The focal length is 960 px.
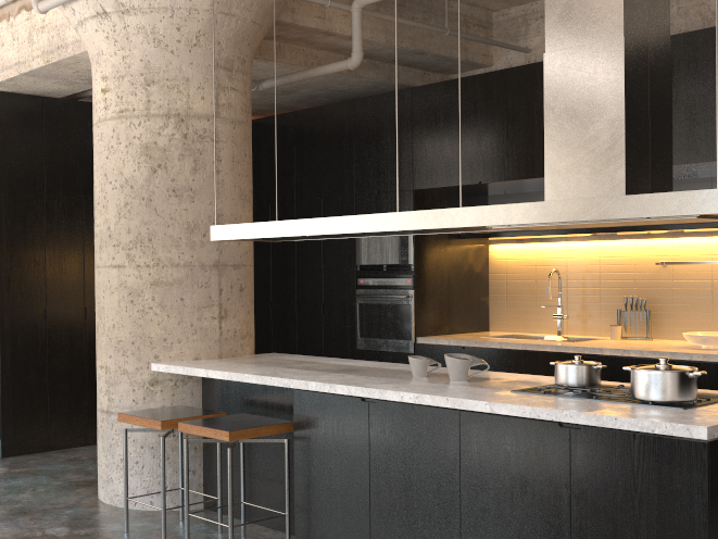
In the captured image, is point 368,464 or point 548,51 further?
point 368,464

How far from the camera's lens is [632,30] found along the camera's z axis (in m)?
4.02

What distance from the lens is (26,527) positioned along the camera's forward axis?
5.59m

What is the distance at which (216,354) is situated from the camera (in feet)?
20.1

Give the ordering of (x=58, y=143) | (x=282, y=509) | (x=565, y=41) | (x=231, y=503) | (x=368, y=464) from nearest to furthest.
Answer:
1. (x=565, y=41)
2. (x=368, y=464)
3. (x=231, y=503)
4. (x=282, y=509)
5. (x=58, y=143)

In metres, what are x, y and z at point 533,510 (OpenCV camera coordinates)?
(0.70, 0.97, 3.93)

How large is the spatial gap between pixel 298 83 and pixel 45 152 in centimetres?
226

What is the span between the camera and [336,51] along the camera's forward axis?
314 inches

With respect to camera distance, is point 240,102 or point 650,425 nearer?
point 650,425

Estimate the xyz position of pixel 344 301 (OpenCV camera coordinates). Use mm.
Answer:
(-129, 287, 8603)

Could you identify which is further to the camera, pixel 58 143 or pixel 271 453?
pixel 58 143

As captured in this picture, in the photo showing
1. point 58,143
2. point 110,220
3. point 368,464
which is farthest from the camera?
point 58,143

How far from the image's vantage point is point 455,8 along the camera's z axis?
836 centimetres

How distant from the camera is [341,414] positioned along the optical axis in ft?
15.4

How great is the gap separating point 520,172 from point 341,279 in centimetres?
208

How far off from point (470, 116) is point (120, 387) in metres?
3.45

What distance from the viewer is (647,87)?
13.4ft

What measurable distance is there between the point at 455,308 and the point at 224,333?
281 centimetres

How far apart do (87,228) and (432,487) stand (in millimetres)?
5008

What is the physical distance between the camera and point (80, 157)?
27.1 ft

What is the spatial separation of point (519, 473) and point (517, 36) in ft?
17.9

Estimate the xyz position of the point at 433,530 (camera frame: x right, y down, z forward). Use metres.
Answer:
(0.33, 1.16, 4.29)

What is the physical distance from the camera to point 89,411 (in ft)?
27.2
